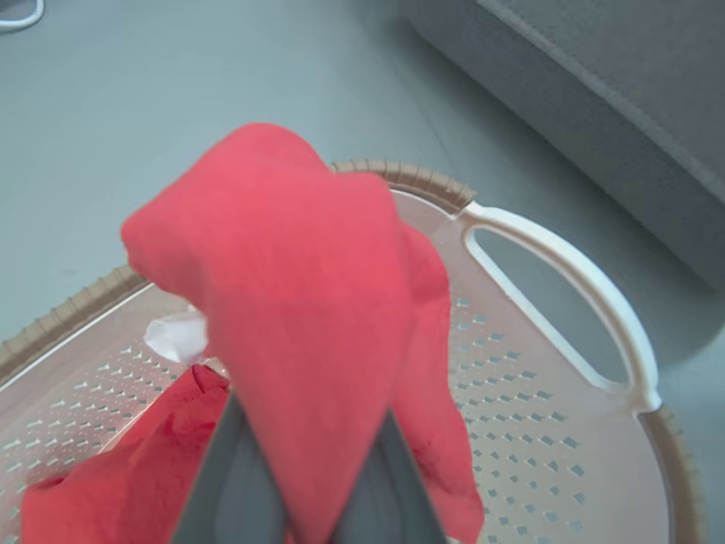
depth of the spot at (x=504, y=249)
0.372 m
The spot at (x=620, y=262) and the spot at (x=629, y=24): which one is nearer to the camera?
The spot at (x=629, y=24)
Which has more distance from the camera: the spot at (x=613, y=406) or the spot at (x=359, y=100)?
The spot at (x=359, y=100)
